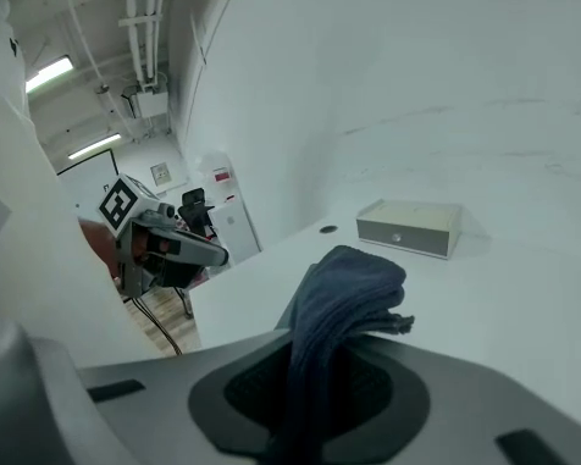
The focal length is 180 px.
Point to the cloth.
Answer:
(336, 302)

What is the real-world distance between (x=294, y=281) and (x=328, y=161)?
45.7cm

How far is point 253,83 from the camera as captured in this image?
2.661ft

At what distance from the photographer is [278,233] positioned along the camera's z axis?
4.108ft

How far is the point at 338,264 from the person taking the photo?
10.8 cm

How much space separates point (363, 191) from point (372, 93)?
0.298 metres

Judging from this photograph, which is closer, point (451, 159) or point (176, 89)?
point (451, 159)

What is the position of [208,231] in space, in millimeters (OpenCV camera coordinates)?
(-1021, -19, 2221)

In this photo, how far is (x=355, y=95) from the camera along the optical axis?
0.445 metres

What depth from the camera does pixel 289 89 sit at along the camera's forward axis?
0.639 m

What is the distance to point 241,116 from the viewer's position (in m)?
1.044

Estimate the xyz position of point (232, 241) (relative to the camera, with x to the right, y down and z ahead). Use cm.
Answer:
(-50.7, 7.3, 159.3)

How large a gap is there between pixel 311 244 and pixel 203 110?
187.0 cm

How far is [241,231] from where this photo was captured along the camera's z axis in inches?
63.57

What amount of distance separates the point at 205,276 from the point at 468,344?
2518 mm

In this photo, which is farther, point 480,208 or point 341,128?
point 341,128

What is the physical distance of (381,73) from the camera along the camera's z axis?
14.03 inches

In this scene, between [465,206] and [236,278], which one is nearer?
[465,206]
